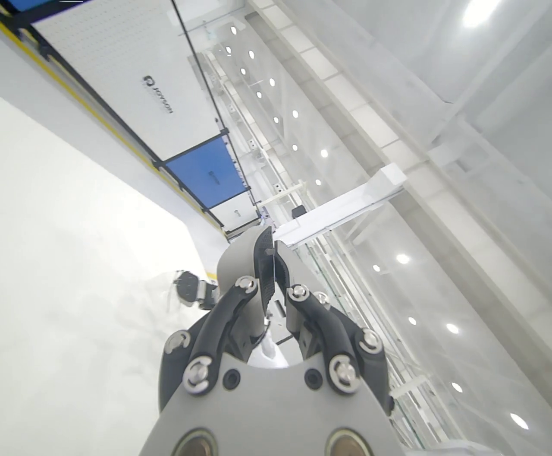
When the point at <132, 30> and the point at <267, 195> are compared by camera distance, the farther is the point at <267, 195>.
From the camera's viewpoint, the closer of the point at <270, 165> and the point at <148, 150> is the point at <148, 150>.
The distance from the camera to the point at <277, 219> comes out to 548cm.
